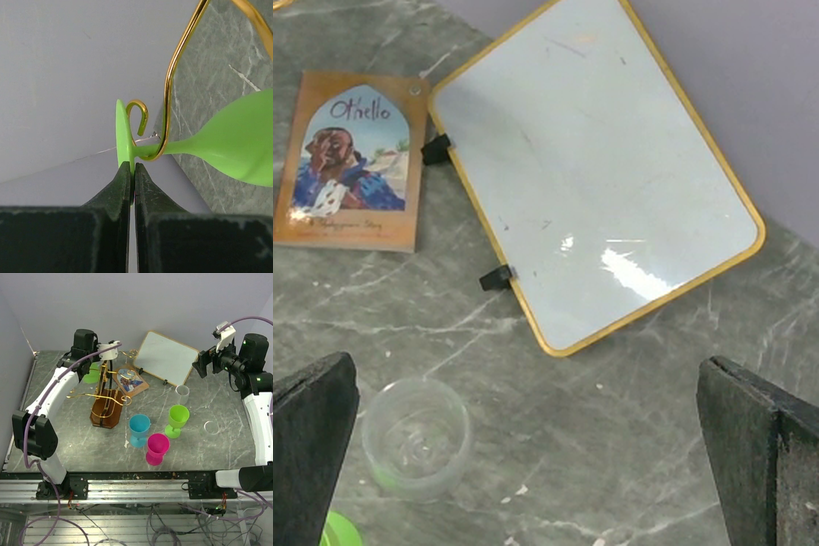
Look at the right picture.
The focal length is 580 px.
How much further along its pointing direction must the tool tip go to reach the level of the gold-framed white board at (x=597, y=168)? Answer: The gold-framed white board at (x=597, y=168) is 32.4 centimetres ahead.
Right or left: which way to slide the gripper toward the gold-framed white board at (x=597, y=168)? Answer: Should be right.
